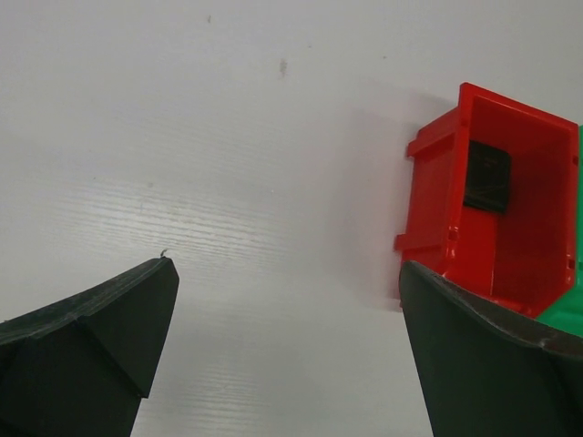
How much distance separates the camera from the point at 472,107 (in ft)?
0.989

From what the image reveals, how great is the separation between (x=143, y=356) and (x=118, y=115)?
240 mm

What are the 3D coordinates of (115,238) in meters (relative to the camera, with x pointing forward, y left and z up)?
(0.294, 0.130, -0.015)

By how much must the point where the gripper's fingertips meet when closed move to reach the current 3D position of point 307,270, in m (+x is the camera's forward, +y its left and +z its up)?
(0.179, -0.015, -0.025)

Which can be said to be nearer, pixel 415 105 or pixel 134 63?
pixel 134 63

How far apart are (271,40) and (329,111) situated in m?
0.081

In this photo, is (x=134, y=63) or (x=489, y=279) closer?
(x=134, y=63)

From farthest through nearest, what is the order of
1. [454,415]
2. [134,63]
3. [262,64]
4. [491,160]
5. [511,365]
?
[491,160] → [262,64] → [134,63] → [454,415] → [511,365]

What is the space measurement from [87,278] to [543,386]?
29.2 cm

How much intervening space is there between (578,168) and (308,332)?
26.3cm

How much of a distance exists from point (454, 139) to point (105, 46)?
0.282 meters

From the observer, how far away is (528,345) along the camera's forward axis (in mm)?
69

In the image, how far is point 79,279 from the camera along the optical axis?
0.930 feet

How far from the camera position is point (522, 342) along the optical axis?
7.1 cm

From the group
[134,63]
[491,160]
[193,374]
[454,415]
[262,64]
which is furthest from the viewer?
[491,160]

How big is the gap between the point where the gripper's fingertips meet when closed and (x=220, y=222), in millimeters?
176

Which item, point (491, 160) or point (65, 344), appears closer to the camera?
point (65, 344)

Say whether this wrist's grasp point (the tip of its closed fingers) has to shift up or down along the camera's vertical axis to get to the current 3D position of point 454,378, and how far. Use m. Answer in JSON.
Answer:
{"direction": "down", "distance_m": 0.021}

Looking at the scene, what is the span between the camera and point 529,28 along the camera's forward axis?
0.437 metres

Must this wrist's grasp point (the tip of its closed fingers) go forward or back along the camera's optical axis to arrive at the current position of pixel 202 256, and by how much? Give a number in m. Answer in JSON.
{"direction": "forward", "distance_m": 0.159}

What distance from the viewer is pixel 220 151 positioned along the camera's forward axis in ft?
1.064

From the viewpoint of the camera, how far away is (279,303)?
318 millimetres

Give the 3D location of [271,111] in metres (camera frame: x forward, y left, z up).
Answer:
(0.341, 0.018, 0.092)

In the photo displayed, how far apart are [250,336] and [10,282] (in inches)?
6.76

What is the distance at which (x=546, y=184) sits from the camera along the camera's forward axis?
34.1cm

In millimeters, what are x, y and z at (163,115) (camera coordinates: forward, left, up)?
(317, 102, 82)

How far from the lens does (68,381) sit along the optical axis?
0.083 m
